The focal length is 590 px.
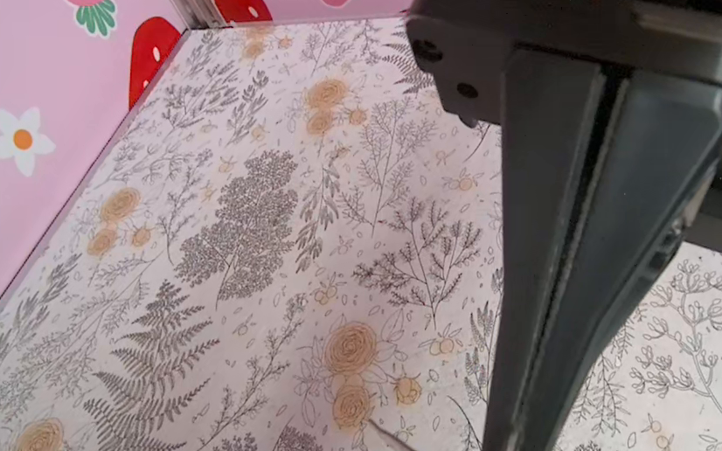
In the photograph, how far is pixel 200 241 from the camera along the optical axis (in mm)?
562

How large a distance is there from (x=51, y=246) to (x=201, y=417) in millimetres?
265

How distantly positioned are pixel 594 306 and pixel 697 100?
0.041 m

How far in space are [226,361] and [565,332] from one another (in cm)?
40.1

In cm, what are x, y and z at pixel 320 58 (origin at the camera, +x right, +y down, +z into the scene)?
(-4.1, -17.4, 66.8)

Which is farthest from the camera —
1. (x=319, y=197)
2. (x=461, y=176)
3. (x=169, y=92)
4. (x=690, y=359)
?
(x=169, y=92)

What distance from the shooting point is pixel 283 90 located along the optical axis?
654 mm

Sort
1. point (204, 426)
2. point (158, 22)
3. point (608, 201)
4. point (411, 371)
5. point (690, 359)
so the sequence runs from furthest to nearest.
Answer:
point (158, 22), point (204, 426), point (411, 371), point (690, 359), point (608, 201)

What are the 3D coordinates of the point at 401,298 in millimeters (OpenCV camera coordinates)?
(34, 52, 452)

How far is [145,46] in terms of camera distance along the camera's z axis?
2.545 ft

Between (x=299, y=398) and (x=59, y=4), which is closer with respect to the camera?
(x=299, y=398)

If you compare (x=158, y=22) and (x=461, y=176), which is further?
(x=158, y=22)

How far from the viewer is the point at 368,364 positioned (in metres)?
0.432

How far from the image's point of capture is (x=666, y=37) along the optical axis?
105 millimetres

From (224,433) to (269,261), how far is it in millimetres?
132

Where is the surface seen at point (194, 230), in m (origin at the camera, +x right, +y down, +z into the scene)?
(-0.143, 0.003, 0.572)

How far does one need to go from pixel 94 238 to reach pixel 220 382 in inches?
8.79

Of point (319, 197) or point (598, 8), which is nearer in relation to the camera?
point (598, 8)

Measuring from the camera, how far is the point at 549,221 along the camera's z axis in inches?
4.27

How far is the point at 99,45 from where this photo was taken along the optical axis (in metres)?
0.718

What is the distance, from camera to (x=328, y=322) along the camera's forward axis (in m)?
0.463

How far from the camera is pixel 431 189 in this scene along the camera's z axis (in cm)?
50.4

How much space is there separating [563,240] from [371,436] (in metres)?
0.319
